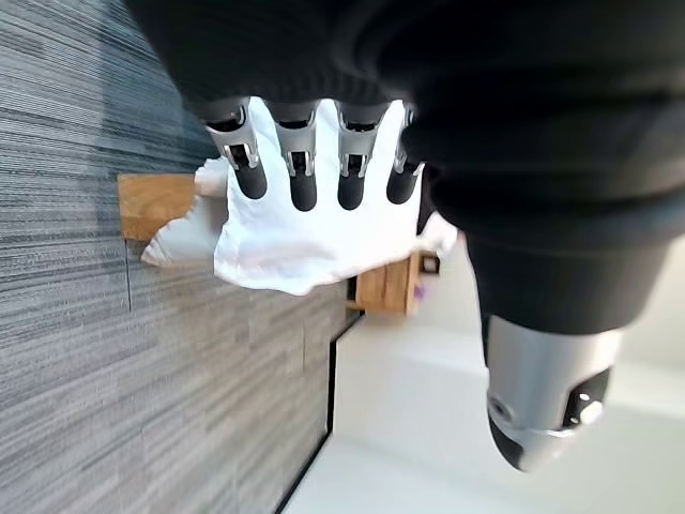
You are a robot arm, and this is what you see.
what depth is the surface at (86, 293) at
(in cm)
61.4
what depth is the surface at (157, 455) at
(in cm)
78.9
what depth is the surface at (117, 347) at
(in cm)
67.8
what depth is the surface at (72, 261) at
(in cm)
58.9
